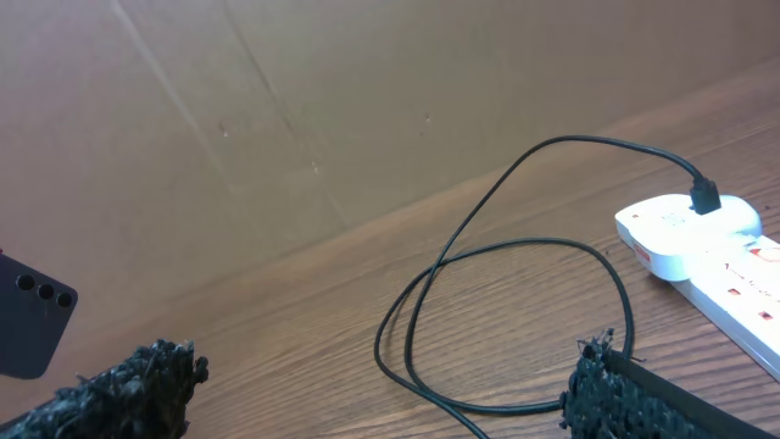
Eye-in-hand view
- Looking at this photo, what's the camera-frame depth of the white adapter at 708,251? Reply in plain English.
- Looks like 258 millimetres.
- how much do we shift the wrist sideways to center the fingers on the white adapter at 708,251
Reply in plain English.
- From here, 212 millimetres to the right.
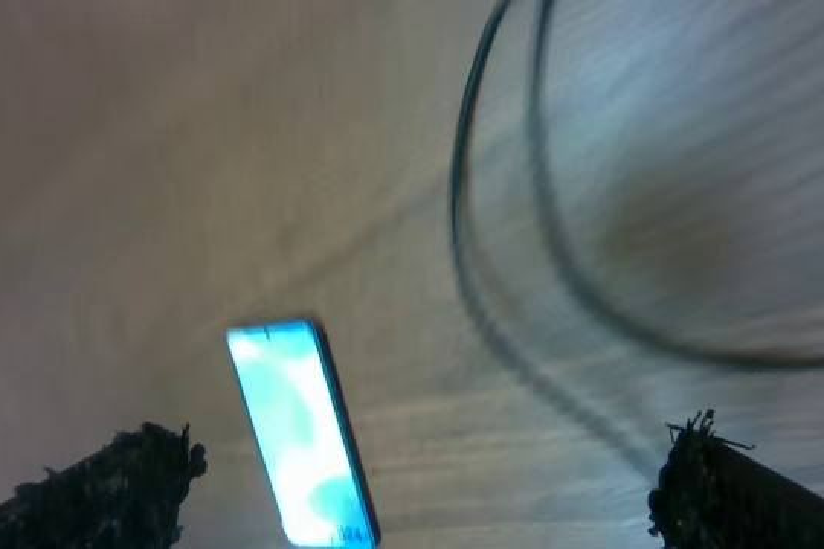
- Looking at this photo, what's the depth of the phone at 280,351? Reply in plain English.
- Looks like 316 millimetres.
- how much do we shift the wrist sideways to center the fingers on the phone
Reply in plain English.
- From here, 97 millimetres to the left.
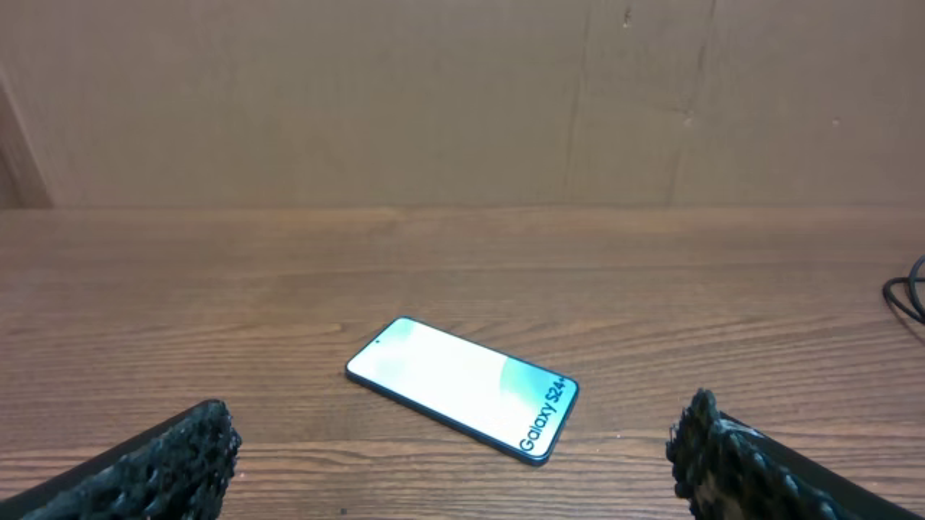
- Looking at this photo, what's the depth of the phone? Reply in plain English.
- Looks like 321 millimetres.
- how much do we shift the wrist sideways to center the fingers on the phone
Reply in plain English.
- From here, 18 millimetres to the right.
